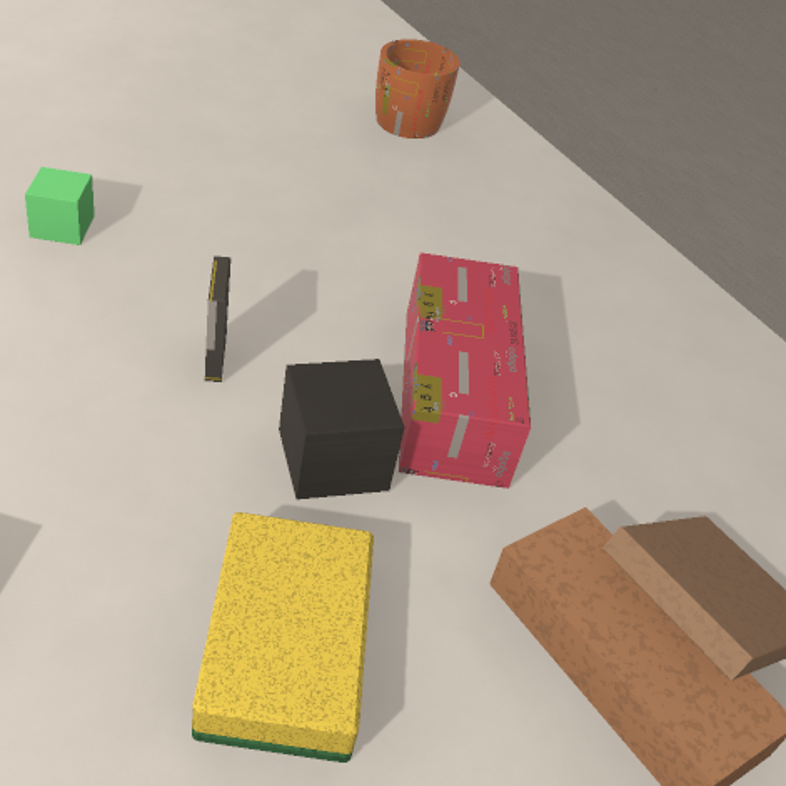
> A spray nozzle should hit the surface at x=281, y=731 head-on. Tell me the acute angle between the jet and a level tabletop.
~1°
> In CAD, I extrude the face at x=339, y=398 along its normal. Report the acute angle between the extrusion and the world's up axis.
~0°
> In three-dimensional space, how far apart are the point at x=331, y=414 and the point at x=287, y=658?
~11.1cm
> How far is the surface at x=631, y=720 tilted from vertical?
~0°
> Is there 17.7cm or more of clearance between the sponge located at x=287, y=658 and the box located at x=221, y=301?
nope
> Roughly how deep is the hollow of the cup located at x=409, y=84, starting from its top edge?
~4.4cm
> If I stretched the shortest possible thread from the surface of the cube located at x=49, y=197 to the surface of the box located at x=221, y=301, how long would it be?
~10.6cm
